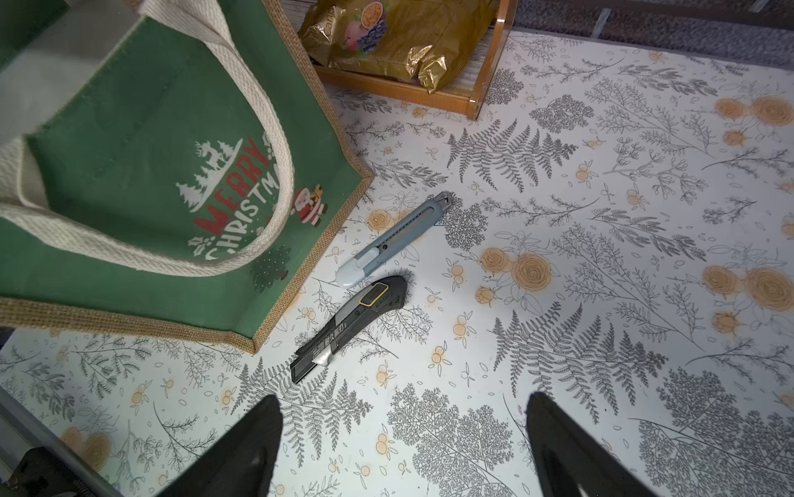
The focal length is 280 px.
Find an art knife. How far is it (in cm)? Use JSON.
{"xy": [428, 213], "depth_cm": 34.5}
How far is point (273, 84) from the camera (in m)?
0.222
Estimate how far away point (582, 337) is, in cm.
28.3
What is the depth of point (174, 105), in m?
0.166
